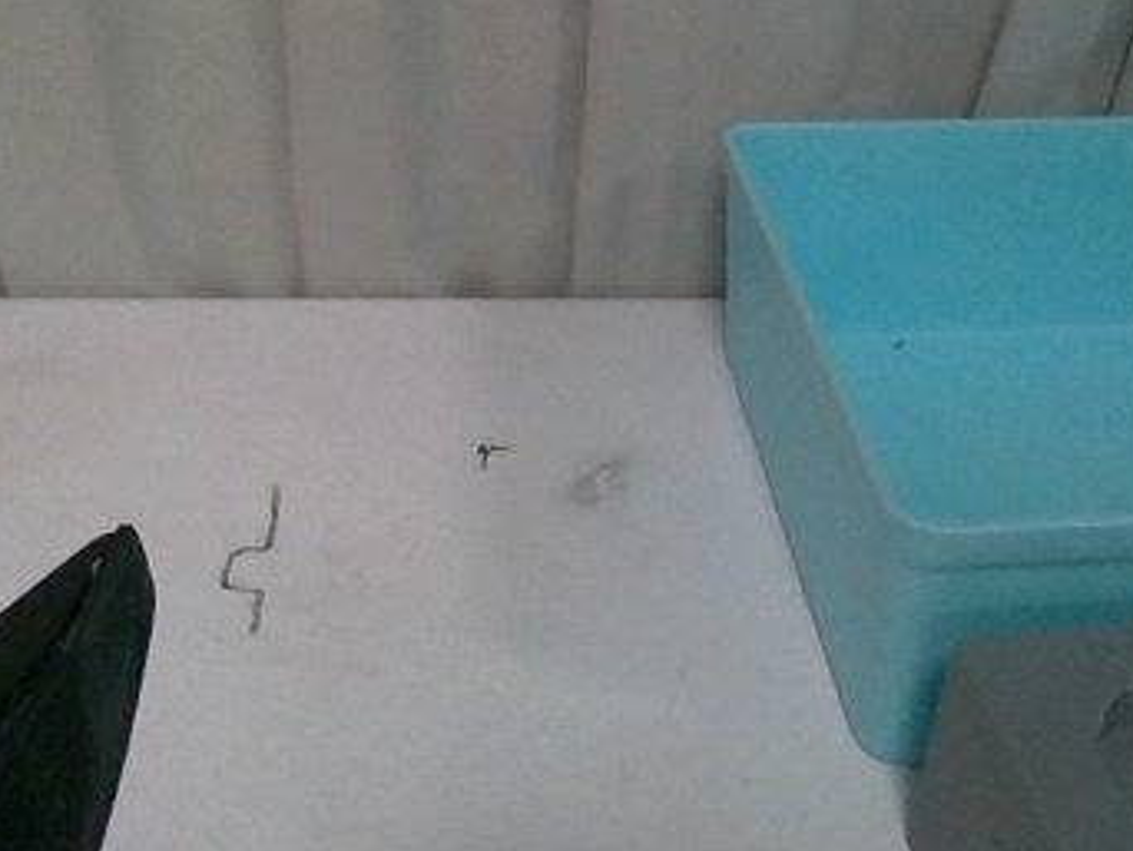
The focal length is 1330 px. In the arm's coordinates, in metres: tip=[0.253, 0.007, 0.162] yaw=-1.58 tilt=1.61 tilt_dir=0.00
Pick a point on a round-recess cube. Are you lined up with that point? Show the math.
Round-recess cube: pixel (1104, 846)
Where the gripper would land, going straight down: below the picture
Gap right in the picture: about 0.116 m
Gap up in the picture: about 0.109 m
Picture right, in the arm's axes = (cos(yaw), sin(yaw)) = (cos(-1.58), sin(-1.58)) = (-0.009, -1.000)
Picture up, in the arm's axes = (-sin(yaw), cos(yaw)) = (1.000, -0.009)
Move = gap right * picture right + gap up * picture up = 0.116 * (-0.009, -1.000) + 0.109 * (1.000, -0.009) = (0.108, -0.117) m
New position = tip + move = (0.253, 0.007) + (0.108, -0.117) = (0.361, -0.110) m
Distance to move = sqrt(0.108^2 + (-0.117)^2) = 0.159 m
Lined up (within 0.02 m)? 0.159 >= 0.02, so no
